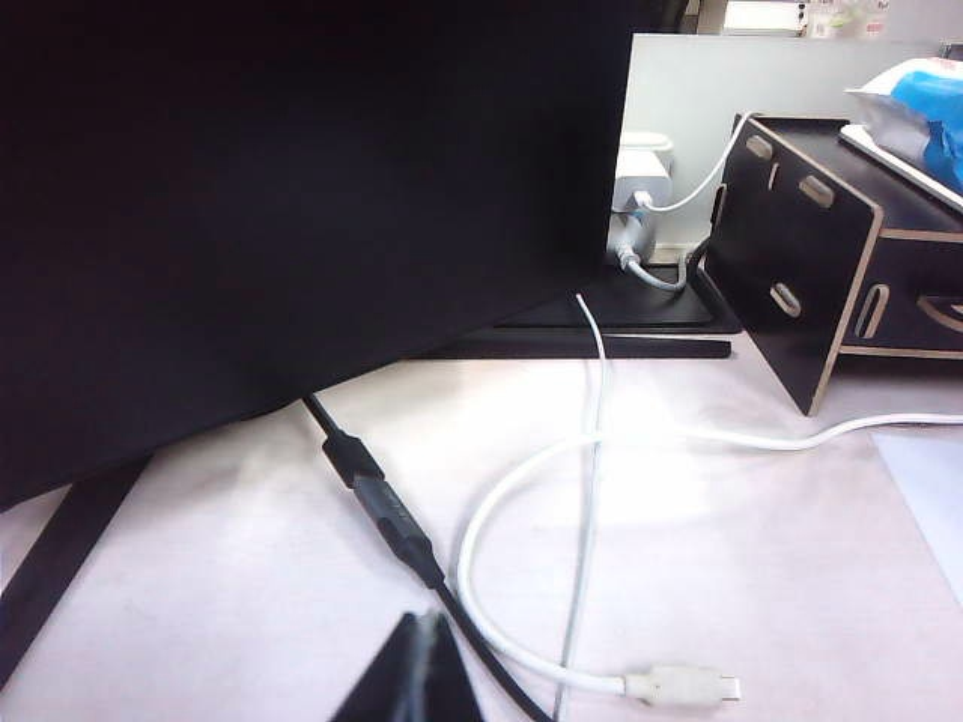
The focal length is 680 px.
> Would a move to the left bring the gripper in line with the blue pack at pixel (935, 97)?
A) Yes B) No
B
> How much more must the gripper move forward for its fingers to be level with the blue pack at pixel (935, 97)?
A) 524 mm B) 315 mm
B
